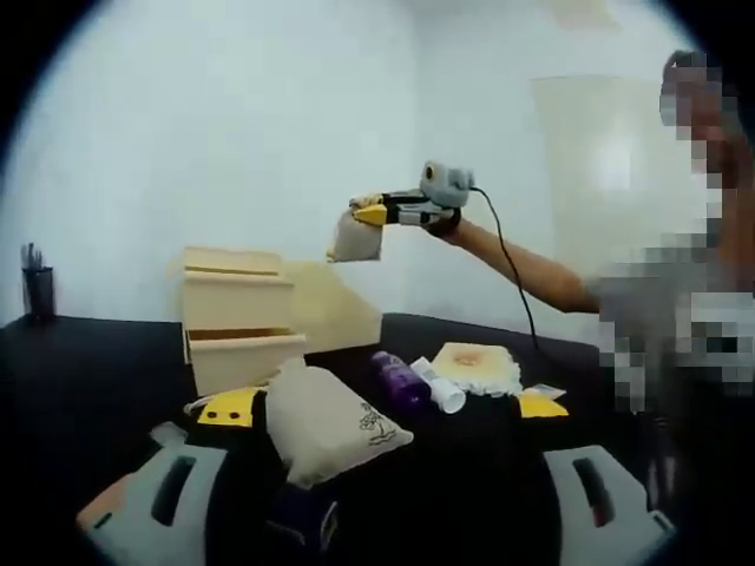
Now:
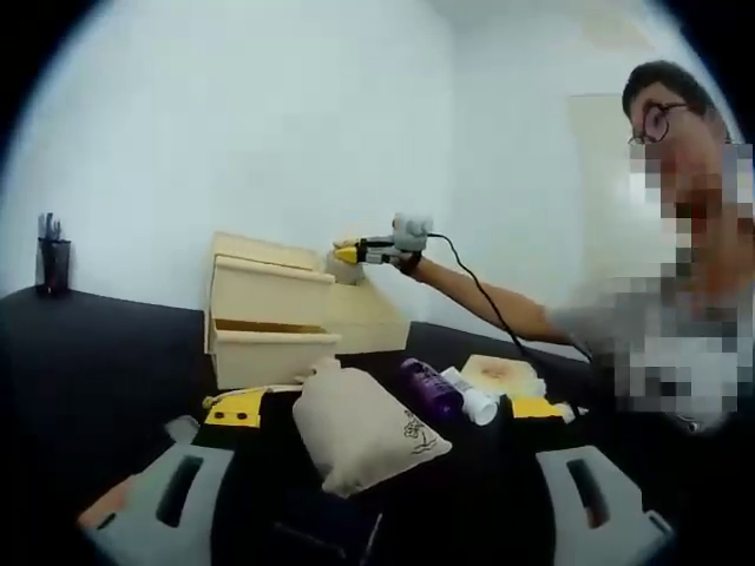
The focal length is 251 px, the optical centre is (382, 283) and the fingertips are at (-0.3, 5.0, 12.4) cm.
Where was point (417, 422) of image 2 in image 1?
[374, 415]
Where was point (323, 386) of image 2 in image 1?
[286, 385]
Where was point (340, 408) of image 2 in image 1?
[301, 404]
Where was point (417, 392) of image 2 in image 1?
[385, 384]
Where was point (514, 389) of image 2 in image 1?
[488, 376]
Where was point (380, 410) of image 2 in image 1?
[339, 405]
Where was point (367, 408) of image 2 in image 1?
[326, 403]
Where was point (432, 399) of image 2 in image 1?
[398, 390]
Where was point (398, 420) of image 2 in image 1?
[355, 413]
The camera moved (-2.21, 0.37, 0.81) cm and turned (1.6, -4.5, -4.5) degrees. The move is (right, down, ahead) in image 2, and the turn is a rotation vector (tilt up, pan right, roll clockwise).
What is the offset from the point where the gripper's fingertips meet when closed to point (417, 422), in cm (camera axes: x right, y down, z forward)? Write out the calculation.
Match in image 1: (374, 415)
Lens distortion: too large to triangulate
Depth by eye ≈ 13.9 cm
Right of the camera ≈ 2.2 cm
Down from the camera ≈ 8.7 cm
From the fingertips = (right, down, depth) − fingertips = (2.2, 8.7, 13.9) − (-0.3, 5.0, 12.4) = (2.5, 3.7, 1.5) cm
Between the fingers? no
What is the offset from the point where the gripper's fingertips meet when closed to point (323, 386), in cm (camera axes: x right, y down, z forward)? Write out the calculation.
Match in image 1: (286, 385)
Lens distortion: too large to triangulate
Depth by eye ≈ 15.1 cm
Right of the camera ≈ -3.8 cm
Down from the camera ≈ 6.7 cm
From the fingertips = (right, down, depth) − fingertips = (-3.8, 6.7, 15.1) − (-0.3, 5.0, 12.4) = (-3.5, 1.7, 2.7) cm
Between the fingers? no
